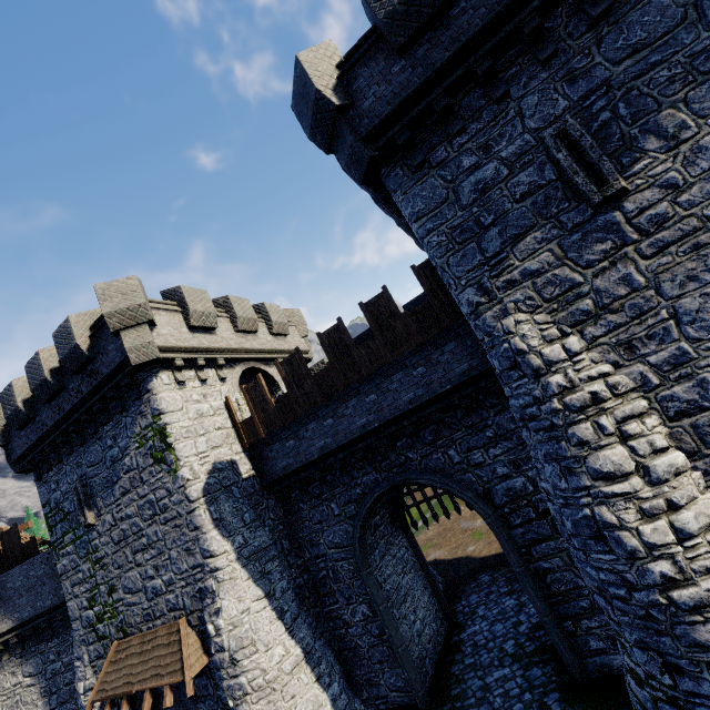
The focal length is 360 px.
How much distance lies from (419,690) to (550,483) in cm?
943

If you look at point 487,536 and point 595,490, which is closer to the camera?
point 595,490

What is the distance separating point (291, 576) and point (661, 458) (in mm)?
11807

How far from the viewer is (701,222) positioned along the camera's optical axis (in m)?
6.06

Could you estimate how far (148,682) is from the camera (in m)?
11.2

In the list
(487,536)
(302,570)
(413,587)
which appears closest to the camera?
(302,570)

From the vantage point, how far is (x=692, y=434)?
20.0ft

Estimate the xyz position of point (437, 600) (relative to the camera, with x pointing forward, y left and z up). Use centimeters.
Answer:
(1505, -350, -1042)

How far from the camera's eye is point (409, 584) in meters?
14.1

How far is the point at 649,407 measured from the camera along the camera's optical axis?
6363mm

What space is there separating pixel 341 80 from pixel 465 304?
20.4ft

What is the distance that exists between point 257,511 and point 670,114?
15.1m

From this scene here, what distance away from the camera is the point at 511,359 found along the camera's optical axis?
7262 millimetres

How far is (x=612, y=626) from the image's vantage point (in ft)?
22.2

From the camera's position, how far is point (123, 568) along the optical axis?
13133mm

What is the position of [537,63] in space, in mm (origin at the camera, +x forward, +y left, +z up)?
(7172, -3687, 5883)

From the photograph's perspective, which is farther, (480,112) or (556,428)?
(480,112)

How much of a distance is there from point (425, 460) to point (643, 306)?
7.27 m

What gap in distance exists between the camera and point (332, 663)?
1178 centimetres

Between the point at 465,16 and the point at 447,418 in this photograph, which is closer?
the point at 465,16

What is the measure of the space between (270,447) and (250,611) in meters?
5.12

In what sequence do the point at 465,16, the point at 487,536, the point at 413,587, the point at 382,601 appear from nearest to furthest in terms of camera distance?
the point at 465,16, the point at 382,601, the point at 413,587, the point at 487,536

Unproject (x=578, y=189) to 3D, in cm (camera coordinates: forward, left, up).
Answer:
(679, -427, 317)
